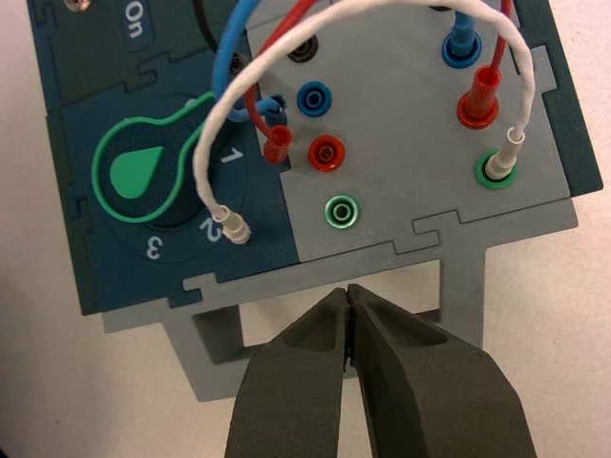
Q: For this image, is the camera closer to the spot at (360,160) or not, when compared with the spot at (97,31)? Write 1 for yes and 0 for no.
A: 1
Q: How far from the camera would you say the spot at (367,121) is in millimeters?
A: ~150 millimetres
Q: Which is at less depth: the spot at (154,117) or the spot at (448,108)?
A: the spot at (448,108)
Q: Distance, the spot at (249,174) to the spot at (448,108) in millimeters?
A: ~79 millimetres
